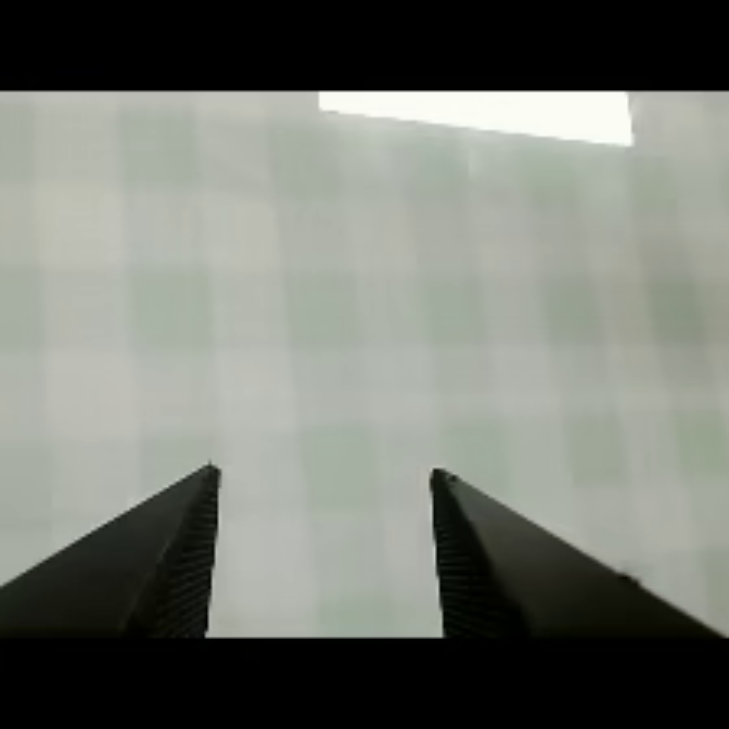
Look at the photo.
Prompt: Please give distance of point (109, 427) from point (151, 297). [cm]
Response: Approximately 6.6 centimetres.

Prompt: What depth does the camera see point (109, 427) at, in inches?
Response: Approximately 13.9 inches.

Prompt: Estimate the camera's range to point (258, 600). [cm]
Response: Approximately 35.9 centimetres.

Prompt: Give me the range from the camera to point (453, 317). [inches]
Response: Approximately 16.8 inches.

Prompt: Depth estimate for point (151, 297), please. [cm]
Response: Approximately 37.3 centimetres.

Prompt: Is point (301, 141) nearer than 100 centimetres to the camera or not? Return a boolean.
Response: True

